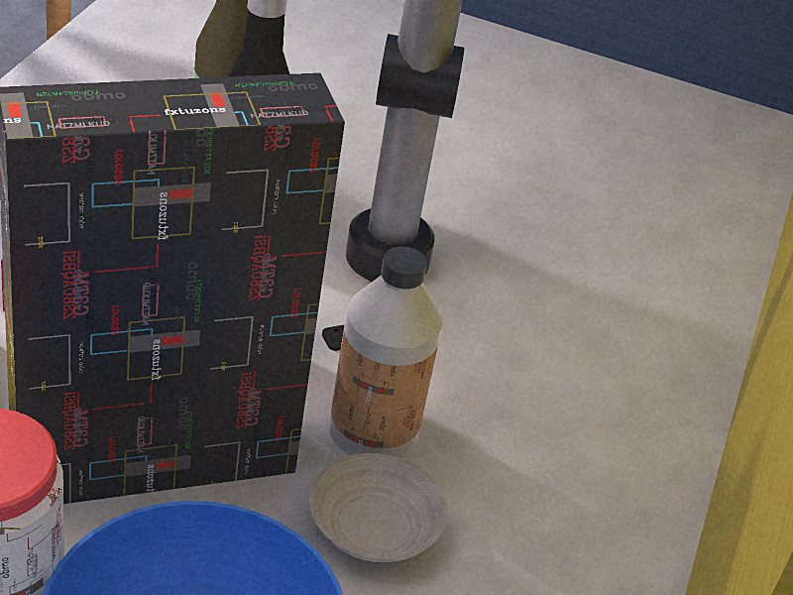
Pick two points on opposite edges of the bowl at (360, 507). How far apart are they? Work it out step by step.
Physical size ≈ 9.5 cm
Edge pixels: (310, 507), (447, 507)
Size in the image = 447 - 310 = 137 px
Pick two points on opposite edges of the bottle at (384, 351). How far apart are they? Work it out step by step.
Physical size ≈ 6.6 cm
Edge pixels: (341, 344), (434, 360)
Size in the image = √((434 - 341)² + (360 - 344)²) = 94 px
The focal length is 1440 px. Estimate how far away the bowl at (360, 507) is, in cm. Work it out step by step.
Distance = focal length · physical size / size in the image = 1440 · 9.5 / 137 = 99.9 cm
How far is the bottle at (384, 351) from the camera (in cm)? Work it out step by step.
Distance = focal length · physical size / size in the image = 1440 · 6.6 / 94 = 101.1 cm
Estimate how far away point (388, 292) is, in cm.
98.5
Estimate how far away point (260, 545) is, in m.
0.923
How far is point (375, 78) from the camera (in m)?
1.470
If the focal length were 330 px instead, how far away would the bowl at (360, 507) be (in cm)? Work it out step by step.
Distance = focal length · physical size / size in the image = 330 · 9.5 / 137 = 22.9 cm
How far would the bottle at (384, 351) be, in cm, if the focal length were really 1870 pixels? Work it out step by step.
Distance = focal length · physical size / size in the image = 1870 · 6.6 / 94 = 131.3 cm
